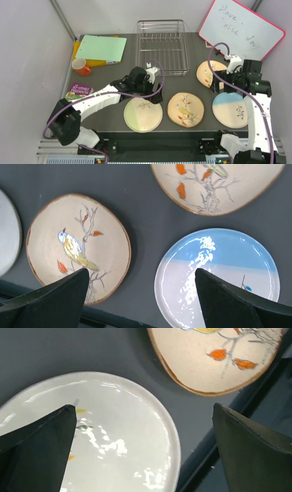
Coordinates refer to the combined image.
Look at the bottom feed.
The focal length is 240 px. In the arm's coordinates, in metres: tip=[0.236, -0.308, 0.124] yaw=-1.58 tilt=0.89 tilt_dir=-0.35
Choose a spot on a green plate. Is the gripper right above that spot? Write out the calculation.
Green plate: pixel (115, 458)
Going straight down, the gripper lands at: (106, 393)
Gap right in the image ~ 0.009 m
Gap up in the image ~ -0.072 m
Image right, in the arm's axes = (cos(yaw), sin(yaw)) = (cos(-1.58), sin(-1.58)) = (-0.009, -1.000)
Image up, in the arm's axes = (-sin(yaw), cos(yaw)) = (1.000, -0.009)
Move = gap right * image right + gap up * image up = 0.009 * (-0.009, -1.000) + (-0.072) * (1.000, -0.009) = (-0.072, -0.008) m
Goal = tip + move = (0.236, -0.308) + (-0.072, -0.008) = (0.164, -0.316) m
Length of the move = sqrt((-0.072)**2 + (-0.008)**2) = 0.072 m
Lined up (within 0.02 m)? 0.072 >= 0.02, so no
